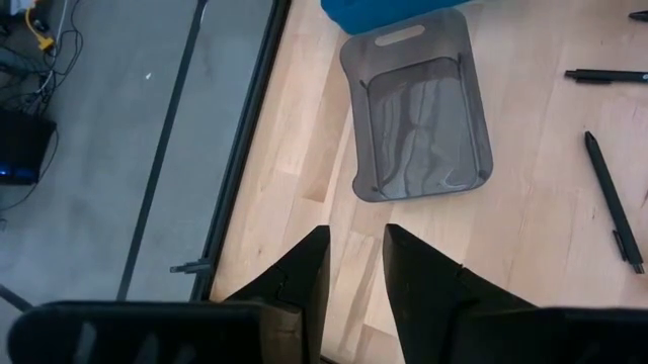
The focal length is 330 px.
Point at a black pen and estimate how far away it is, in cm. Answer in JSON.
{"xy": [624, 237], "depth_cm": 31.6}
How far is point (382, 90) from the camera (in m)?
0.444
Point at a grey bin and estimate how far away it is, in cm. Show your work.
Pixel: (419, 122)
Edges: (402, 22), (426, 195)
Size in the image = sqrt((426 - 402)^2 + (195 - 22)^2) = 175 px
Real size ≈ 20.6 cm
Depth = focal length * real size / size in the image = 330 * 20.6 / 175 = 38.8 cm
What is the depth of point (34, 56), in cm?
259.2
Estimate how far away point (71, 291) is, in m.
2.032
